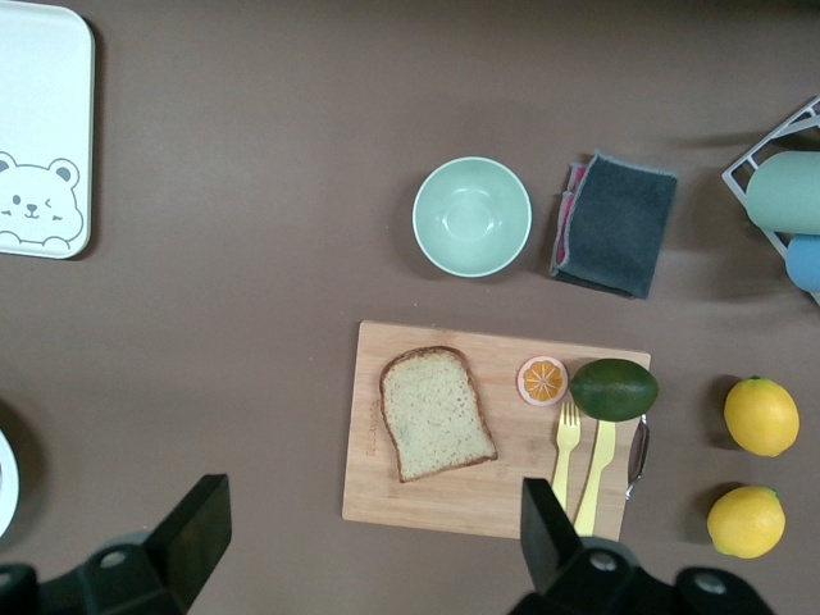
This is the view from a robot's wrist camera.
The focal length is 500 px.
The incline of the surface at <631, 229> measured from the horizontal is 7°.
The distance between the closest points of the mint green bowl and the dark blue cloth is 3.7 centimeters.
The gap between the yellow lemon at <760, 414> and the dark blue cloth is 13.9 centimeters.
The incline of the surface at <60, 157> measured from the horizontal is 0°.
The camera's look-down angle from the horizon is 84°.
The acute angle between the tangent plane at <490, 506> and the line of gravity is 88°.
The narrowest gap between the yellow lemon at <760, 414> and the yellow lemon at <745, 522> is 4.0 centimeters.
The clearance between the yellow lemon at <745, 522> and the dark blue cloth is 24.1 centimeters.
